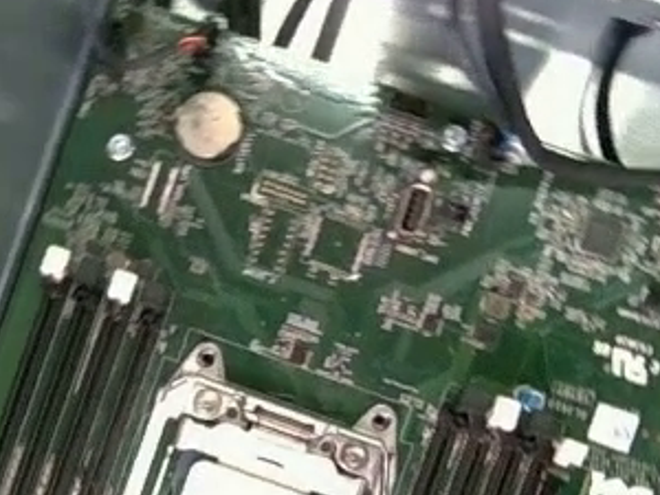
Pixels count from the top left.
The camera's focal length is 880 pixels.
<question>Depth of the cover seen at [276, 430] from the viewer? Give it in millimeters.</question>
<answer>256 mm</answer>
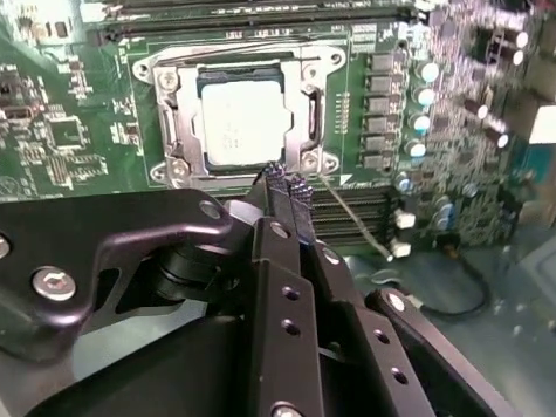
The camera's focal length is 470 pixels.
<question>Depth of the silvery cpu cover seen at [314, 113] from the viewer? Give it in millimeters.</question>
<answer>241 mm</answer>
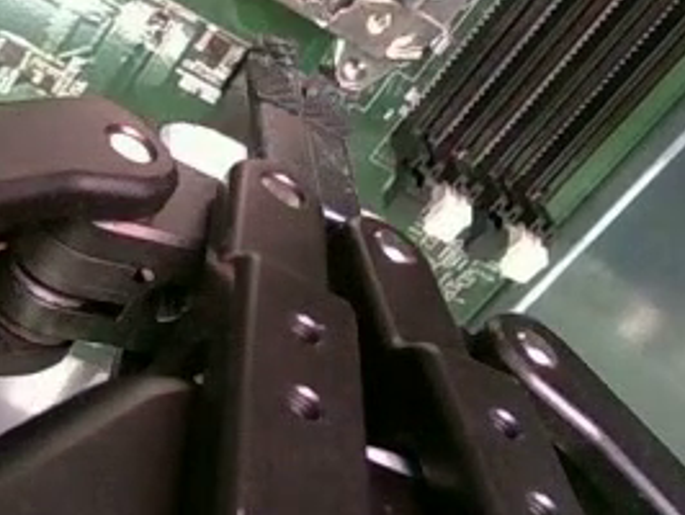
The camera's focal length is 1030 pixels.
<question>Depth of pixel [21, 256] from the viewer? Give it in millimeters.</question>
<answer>105 mm</answer>
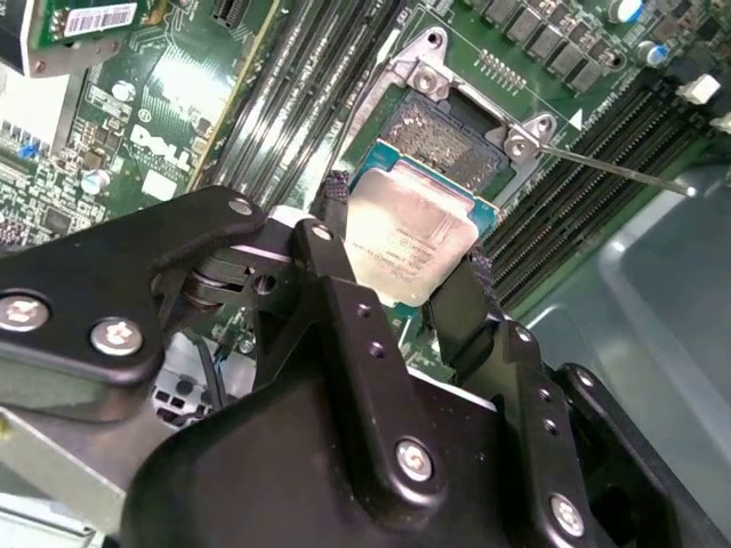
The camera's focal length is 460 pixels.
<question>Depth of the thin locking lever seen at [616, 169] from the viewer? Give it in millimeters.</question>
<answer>142 mm</answer>
